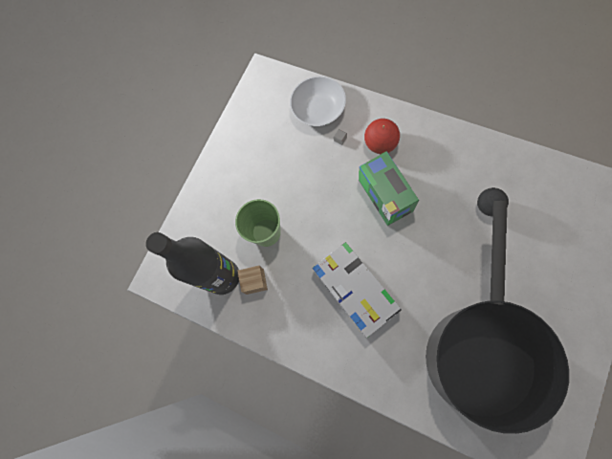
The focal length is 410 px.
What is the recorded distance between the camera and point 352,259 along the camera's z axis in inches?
31.00

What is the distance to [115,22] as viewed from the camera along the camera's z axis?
2.25 m

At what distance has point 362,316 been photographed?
0.76 m

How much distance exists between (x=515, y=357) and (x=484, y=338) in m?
0.06

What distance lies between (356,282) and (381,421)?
1051 millimetres

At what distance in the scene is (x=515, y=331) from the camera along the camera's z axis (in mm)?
757

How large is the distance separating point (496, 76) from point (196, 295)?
178.2 cm

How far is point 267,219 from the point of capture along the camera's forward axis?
2.838 ft

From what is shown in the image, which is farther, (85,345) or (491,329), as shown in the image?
(85,345)

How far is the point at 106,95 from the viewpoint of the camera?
2.12m

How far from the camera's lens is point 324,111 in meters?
0.92

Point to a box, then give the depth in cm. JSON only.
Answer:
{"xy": [356, 290], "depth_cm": 77.1}

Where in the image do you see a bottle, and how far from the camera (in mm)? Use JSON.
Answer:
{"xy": [195, 263], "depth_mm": 638}

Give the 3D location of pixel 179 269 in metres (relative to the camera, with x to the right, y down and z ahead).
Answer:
(-0.195, 0.061, 0.629)

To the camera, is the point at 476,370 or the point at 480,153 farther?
the point at 480,153

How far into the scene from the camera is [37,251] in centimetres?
192.6

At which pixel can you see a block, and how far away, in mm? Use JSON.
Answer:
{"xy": [252, 279], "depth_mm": 793}

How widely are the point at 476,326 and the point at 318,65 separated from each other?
164.1 cm

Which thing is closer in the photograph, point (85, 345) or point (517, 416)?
point (517, 416)

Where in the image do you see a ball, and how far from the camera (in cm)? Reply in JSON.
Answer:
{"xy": [489, 198], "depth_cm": 77.9}

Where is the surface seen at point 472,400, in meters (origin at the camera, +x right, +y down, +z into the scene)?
(0.300, 0.307, 0.734)
